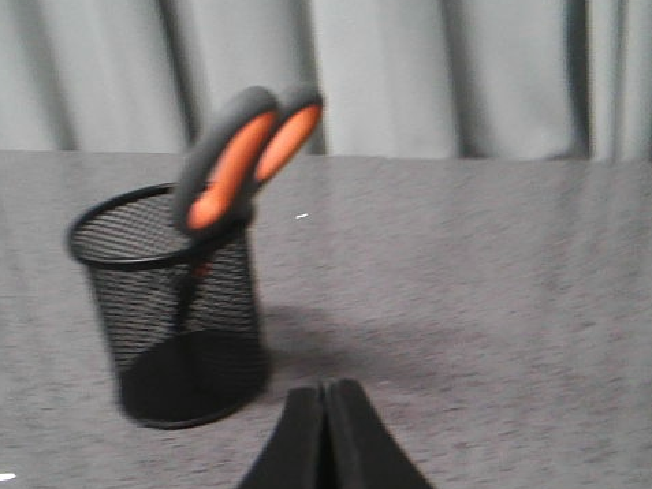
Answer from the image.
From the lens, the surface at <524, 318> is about 38.3 cm away.
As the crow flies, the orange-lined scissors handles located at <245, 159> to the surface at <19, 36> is 57.8 cm.
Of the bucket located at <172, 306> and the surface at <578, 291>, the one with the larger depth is the surface at <578, 291>.
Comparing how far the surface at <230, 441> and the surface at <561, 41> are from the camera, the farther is the surface at <561, 41>.
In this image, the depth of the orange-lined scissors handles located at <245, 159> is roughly 25.9 cm.
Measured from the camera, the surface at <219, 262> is 30.1 cm away.
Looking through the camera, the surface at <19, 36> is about 72.0 cm away.
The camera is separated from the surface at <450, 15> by 60.7 cm.
